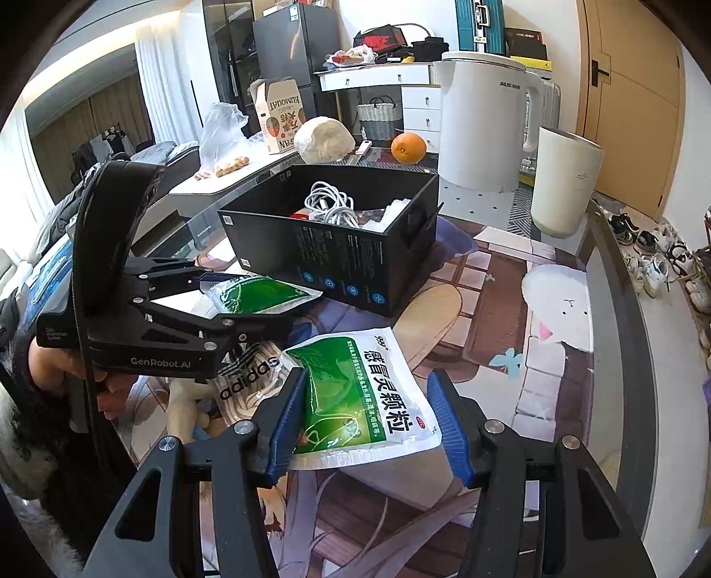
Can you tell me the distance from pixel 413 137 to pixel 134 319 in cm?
49.4

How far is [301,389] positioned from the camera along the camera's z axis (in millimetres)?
106

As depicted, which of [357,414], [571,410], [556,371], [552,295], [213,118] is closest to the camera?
[357,414]

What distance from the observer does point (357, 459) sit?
9.1cm

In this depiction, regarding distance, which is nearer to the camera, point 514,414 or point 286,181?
point 514,414

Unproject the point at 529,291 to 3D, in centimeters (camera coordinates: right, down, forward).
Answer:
(14.6, -1.5, 21.7)

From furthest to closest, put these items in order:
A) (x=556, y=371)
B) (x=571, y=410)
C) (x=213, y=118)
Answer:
(x=213, y=118) > (x=556, y=371) > (x=571, y=410)

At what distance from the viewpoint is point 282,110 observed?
88.5 centimetres

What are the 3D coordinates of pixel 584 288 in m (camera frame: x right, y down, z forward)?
(0.218, -0.020, 0.213)

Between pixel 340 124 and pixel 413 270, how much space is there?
18.43 inches

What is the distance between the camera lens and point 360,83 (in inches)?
55.42

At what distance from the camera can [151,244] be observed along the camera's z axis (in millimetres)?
1323

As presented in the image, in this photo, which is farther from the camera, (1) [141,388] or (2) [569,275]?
(2) [569,275]

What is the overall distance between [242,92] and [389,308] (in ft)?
9.773

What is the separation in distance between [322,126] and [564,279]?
520 millimetres

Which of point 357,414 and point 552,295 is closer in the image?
point 357,414

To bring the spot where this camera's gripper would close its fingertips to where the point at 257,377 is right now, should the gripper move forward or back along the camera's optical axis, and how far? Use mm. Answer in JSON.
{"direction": "forward", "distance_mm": 24}

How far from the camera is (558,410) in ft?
0.466

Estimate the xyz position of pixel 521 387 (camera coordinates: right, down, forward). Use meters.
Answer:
(0.103, 0.054, 0.159)

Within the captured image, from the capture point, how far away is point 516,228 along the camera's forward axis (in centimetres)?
29.4

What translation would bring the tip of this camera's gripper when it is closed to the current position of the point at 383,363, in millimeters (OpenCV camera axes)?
(6, -9, 5)

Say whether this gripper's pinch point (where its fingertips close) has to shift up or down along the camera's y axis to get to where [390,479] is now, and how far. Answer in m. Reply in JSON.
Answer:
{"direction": "down", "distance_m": 0.059}

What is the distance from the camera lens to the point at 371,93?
1751mm

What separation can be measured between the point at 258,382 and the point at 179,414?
5.7 cm

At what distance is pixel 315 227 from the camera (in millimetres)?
175

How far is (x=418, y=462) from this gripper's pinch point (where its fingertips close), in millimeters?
59

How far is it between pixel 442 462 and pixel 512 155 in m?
0.417
